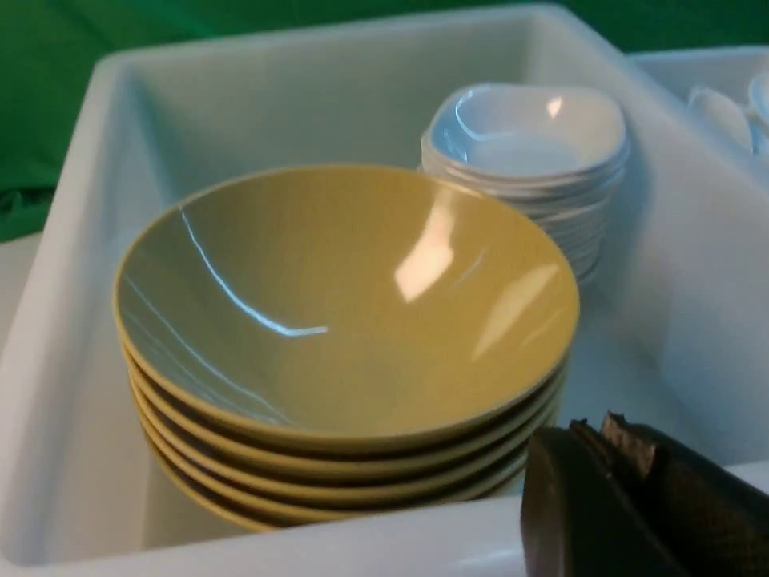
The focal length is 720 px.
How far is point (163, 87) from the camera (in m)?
0.630
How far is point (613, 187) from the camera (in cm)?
47.7
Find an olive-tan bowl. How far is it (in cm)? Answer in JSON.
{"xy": [344, 304], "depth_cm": 44.5}
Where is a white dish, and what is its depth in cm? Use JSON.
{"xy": [526, 133], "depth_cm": 52.3}
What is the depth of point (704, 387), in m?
0.436
